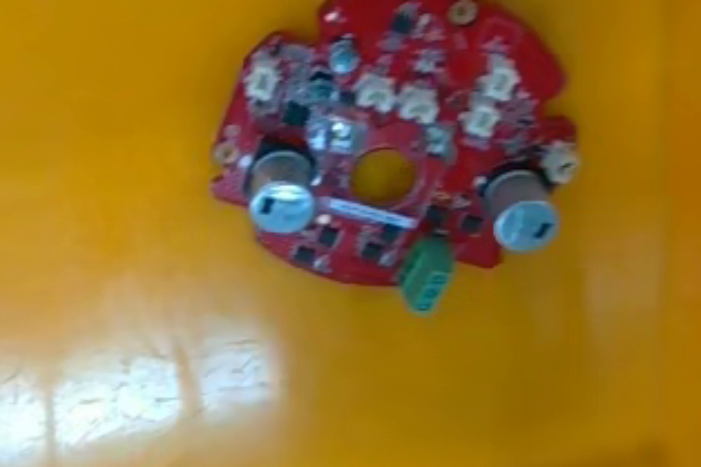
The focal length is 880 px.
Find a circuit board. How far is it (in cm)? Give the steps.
Position in the image: (461, 94)
Edges: (220, 163), (543, 107)
Apparent size = √((543 − 220)² + (163 − 107)²) = 328 px
True size ≈ 8.4 cm
Distance = focal length × true size / apparent size = 880 × 8.4 / 328 = 22.5 cm
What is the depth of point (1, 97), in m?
0.22
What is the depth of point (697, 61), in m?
0.22
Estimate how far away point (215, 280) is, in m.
0.25
